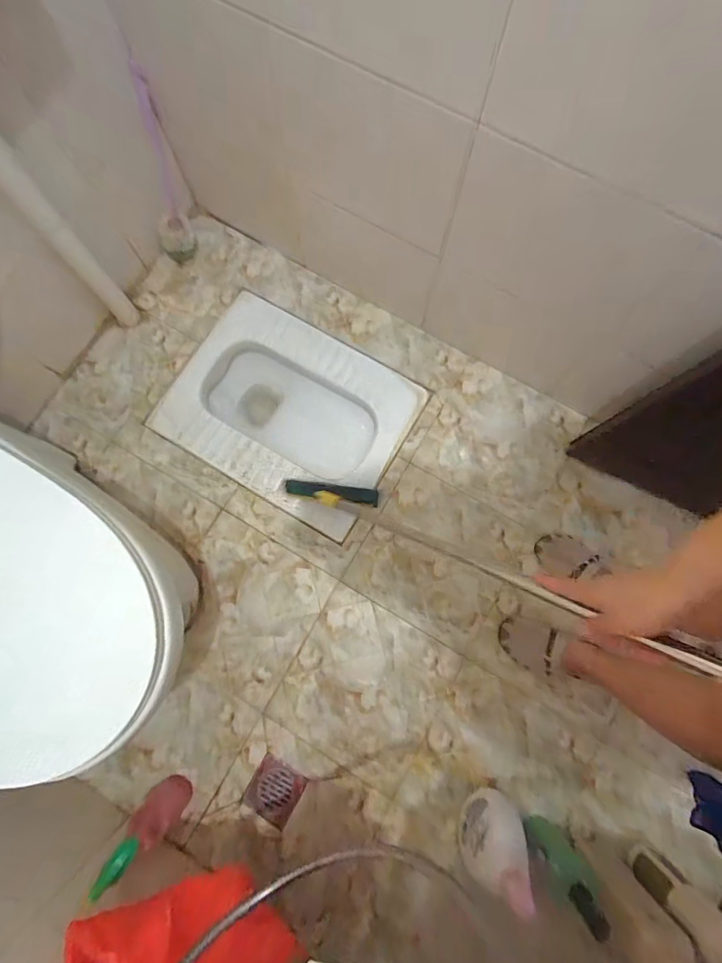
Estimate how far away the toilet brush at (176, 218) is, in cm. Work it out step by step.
Edges: (128, 60), (185, 263)
True size across the view ≈ 44.6 cm
Size in the image = √((185 − 128)² + (263 − 60)²) = 211 px
Focal length ≈ 430 px
Distance from the camera = focal length × true size ÷ size in the image = 430 × 44.6 ÷ 211 = 90.9 cm
